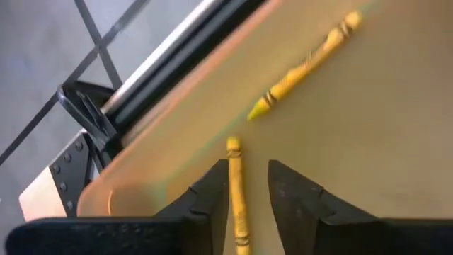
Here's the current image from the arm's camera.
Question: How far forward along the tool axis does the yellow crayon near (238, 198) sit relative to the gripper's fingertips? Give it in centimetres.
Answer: 3.6 cm.

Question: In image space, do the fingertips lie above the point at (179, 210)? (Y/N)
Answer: Y.

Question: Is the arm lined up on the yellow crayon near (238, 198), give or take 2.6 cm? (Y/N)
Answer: N.

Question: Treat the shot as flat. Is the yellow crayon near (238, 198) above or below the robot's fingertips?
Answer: Below.

